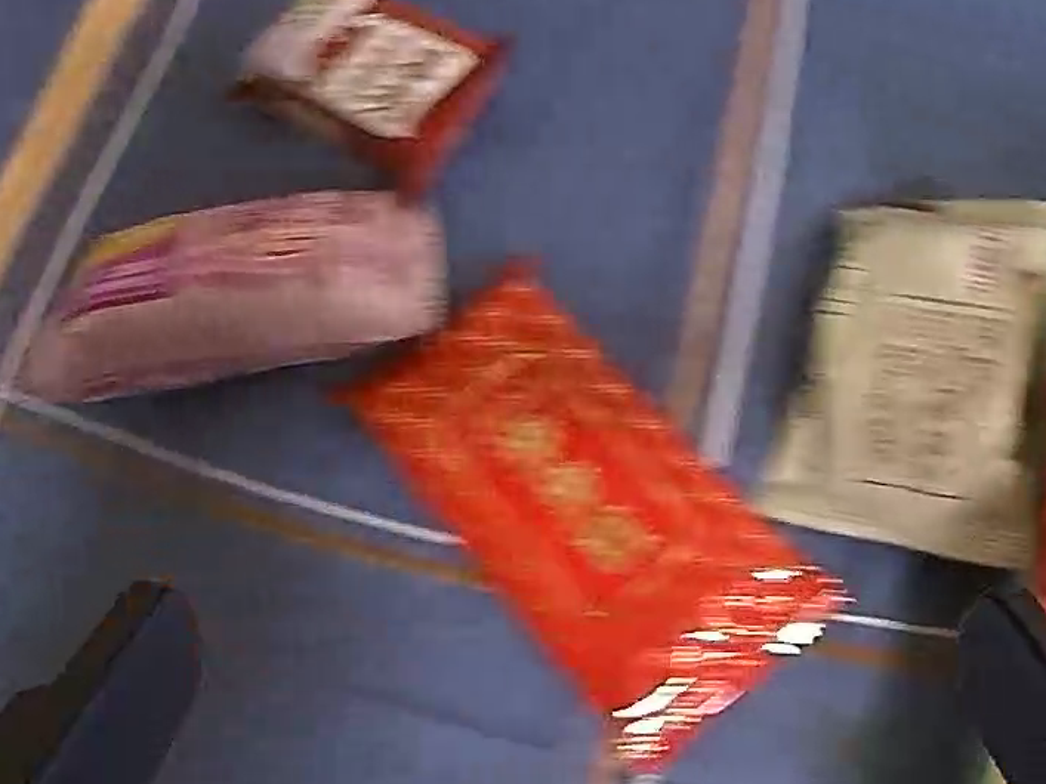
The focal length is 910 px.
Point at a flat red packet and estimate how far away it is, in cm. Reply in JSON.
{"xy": [594, 503], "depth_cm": 20.5}
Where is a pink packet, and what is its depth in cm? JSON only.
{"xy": [235, 295], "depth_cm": 19.5}
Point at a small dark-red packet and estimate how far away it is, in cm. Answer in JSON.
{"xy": [370, 71], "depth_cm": 23.9}
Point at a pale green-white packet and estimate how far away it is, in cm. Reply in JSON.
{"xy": [918, 382], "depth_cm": 19.1}
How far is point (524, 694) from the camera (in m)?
0.20
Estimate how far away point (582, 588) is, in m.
0.20
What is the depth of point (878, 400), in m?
0.20
